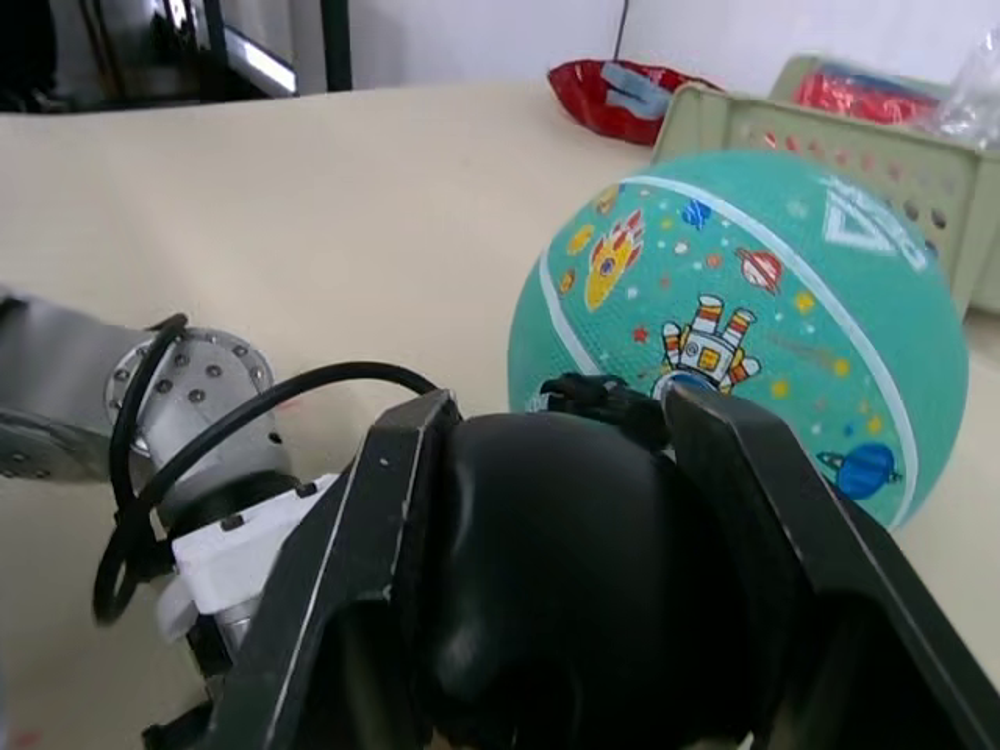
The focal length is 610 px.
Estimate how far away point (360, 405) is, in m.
0.334
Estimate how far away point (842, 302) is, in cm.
17.7
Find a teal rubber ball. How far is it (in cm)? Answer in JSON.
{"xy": [747, 274], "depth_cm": 18.3}
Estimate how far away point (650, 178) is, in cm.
22.5
